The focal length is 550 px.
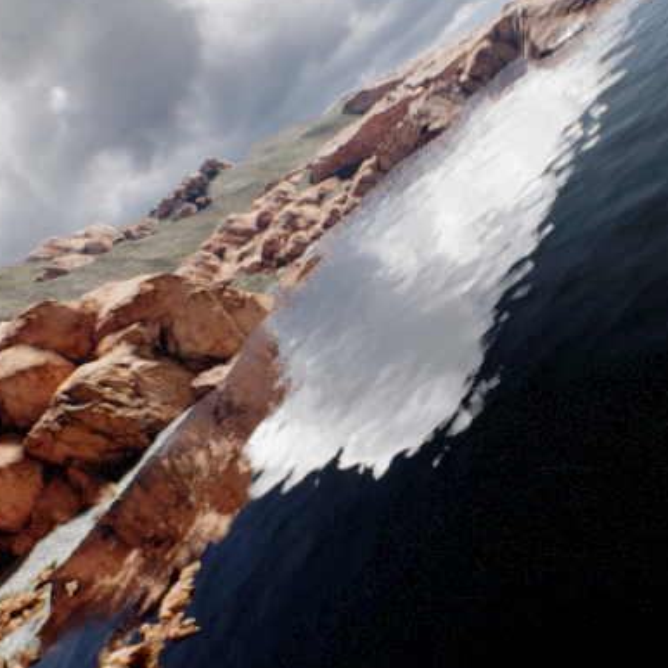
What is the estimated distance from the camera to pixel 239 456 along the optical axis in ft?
217

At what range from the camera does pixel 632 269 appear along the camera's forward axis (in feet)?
128

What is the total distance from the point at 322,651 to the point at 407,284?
46.9 m

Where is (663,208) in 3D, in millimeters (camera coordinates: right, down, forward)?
(26765, -10151, 41933)

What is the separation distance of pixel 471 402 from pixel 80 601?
5306 centimetres

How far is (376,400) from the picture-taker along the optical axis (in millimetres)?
52314

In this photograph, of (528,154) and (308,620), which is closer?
(308,620)

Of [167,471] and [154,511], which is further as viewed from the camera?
[167,471]

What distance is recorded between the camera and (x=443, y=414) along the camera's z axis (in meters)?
42.3

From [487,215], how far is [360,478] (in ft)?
134

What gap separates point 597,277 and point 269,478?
1420 inches

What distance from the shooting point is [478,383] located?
138 feet

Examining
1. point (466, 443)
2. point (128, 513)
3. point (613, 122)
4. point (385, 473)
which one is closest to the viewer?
point (466, 443)

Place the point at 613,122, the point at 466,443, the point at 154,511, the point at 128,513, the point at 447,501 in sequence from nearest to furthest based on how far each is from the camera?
the point at 447,501
the point at 466,443
the point at 613,122
the point at 154,511
the point at 128,513

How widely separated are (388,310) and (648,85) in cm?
4221

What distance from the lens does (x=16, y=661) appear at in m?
66.2

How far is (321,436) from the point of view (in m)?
54.8

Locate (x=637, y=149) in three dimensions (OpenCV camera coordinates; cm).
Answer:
(3104, -1873, 5343)

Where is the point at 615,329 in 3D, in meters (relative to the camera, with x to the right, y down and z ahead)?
(19.11, -0.27, 35.13)

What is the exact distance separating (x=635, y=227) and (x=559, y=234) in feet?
30.1

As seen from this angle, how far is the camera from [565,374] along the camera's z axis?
3543 centimetres

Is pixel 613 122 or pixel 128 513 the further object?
pixel 128 513

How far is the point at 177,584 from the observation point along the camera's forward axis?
5124cm
